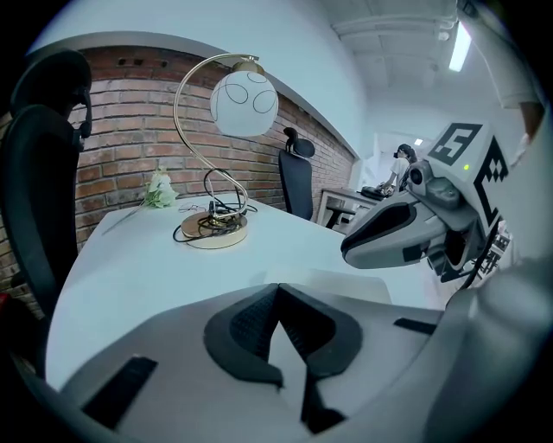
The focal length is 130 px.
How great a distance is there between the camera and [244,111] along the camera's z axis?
0.549 ft

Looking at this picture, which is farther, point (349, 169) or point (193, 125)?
point (349, 169)

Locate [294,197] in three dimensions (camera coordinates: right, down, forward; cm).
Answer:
(9.2, -14.8, 79.0)

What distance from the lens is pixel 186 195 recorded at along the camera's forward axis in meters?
0.54

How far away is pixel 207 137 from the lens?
518 millimetres

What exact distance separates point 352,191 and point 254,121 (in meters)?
2.22

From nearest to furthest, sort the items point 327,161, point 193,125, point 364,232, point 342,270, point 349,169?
1. point 364,232
2. point 342,270
3. point 193,125
4. point 327,161
5. point 349,169

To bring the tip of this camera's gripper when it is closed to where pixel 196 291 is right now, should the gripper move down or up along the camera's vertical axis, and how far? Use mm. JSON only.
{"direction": "down", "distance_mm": 36}

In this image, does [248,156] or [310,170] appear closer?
[248,156]

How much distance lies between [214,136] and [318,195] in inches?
53.87

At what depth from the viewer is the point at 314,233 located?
0.34 meters

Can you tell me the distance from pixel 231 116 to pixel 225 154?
1.719 feet

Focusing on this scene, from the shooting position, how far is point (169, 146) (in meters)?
0.41

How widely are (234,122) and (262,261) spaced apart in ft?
0.81

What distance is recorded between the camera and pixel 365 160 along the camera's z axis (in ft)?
7.86

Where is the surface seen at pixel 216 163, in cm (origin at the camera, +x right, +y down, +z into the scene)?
(-32.5, -30.3, 60.1)

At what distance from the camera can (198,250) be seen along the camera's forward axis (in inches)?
8.42

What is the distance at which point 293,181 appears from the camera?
0.78 meters

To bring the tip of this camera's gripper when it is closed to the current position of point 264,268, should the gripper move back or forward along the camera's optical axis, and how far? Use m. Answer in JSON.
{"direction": "forward", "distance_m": 0.091}

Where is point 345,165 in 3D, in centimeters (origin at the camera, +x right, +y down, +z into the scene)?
(119.3, -101.6, 210.4)

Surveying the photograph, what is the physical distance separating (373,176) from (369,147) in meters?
1.32

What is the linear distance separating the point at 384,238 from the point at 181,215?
462 millimetres

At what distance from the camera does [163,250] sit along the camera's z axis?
192mm

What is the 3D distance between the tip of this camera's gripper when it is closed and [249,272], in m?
0.10

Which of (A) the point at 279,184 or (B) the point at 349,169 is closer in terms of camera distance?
(A) the point at 279,184

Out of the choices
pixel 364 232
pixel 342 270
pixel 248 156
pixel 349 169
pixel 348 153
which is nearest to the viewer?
pixel 364 232

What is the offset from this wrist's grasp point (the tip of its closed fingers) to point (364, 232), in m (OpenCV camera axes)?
(0.093, -0.041, 0.028)
